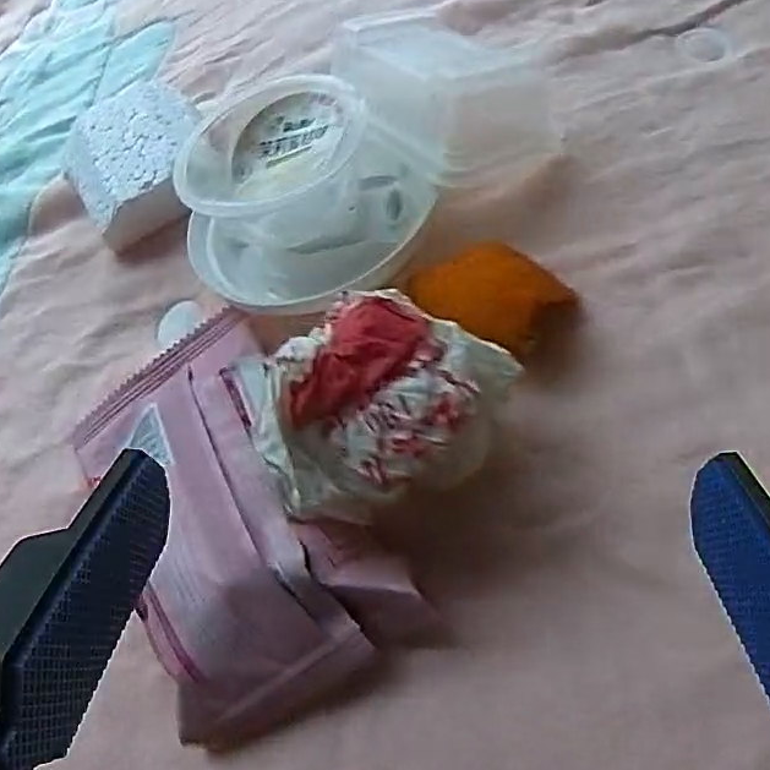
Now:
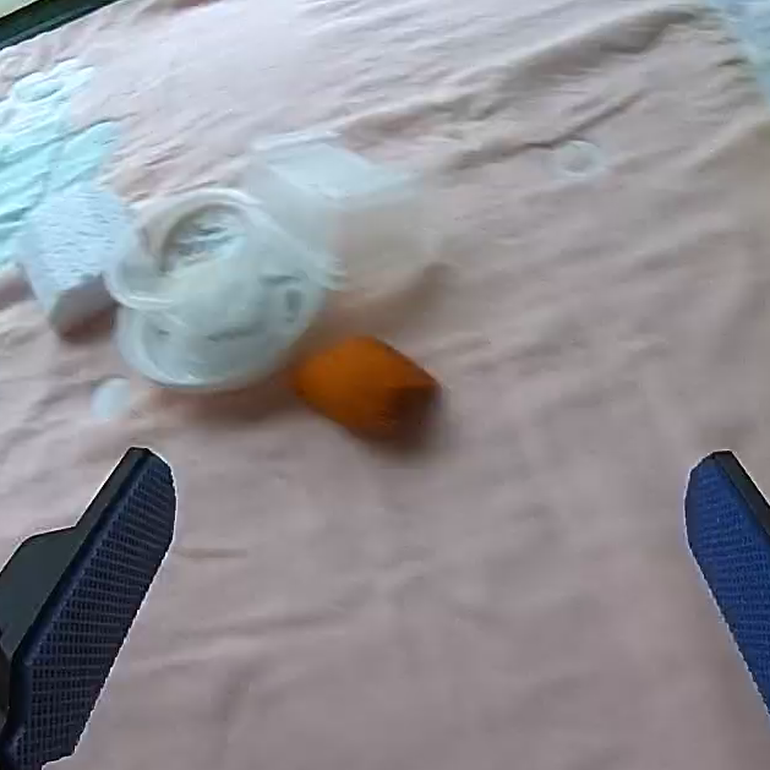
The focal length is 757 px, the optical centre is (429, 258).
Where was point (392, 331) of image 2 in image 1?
[519, 235]
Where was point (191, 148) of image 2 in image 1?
[260, 42]
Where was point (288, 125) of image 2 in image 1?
[370, 14]
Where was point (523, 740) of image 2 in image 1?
[704, 727]
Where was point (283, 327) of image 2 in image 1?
[386, 235]
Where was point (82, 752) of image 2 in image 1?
[160, 756]
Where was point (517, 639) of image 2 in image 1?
[694, 605]
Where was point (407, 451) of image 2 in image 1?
[548, 377]
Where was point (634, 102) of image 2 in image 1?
out of view
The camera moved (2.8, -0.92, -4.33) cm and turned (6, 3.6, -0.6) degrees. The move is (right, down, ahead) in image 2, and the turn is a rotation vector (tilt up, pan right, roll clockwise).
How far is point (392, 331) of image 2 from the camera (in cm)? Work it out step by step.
Same point in image 1: (519, 235)
Lens distortion: small
Without the rotation = (519, 235) rotated by (-6, -3.6, 0.6) degrees = (471, 315)
Shift in x = 471 - 392 = 79 px
Pixels from centre = 471 - 429 = 42 px
Depth = (focal length * move right - pixels from centre * move ahead) / shift = (757 * 2.8 - 42 * (-4.33)) / 79 = (2119.6 - (-181.86)) / 79 = 2301.46 / 79 = 29.1 cm
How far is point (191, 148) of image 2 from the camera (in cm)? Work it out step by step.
Same point in image 1: (260, 42)
Lens distortion: too large to triangulate
Depth by eye ≈ 41.7 cm
